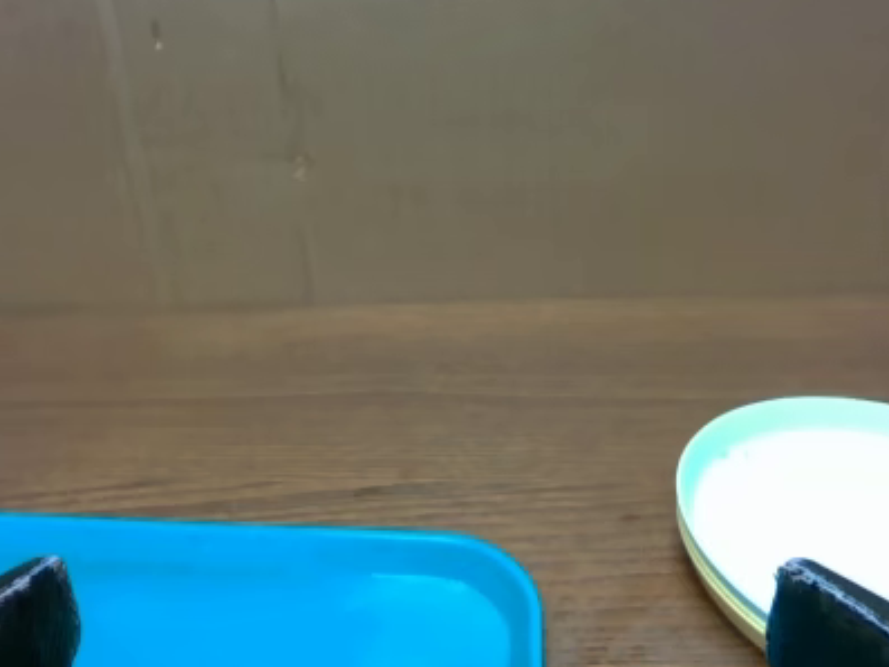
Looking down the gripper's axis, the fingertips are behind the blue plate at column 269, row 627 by 16 centimeters.
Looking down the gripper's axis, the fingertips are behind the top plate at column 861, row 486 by 23 centimeters.
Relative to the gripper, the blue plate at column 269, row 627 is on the left.
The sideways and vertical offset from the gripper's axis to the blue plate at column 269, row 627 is 7 centimeters left and 18 centimeters down.
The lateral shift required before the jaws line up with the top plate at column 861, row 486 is 22 centimeters right.
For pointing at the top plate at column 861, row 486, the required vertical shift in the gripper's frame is down.
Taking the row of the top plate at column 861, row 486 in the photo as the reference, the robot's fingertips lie below it.
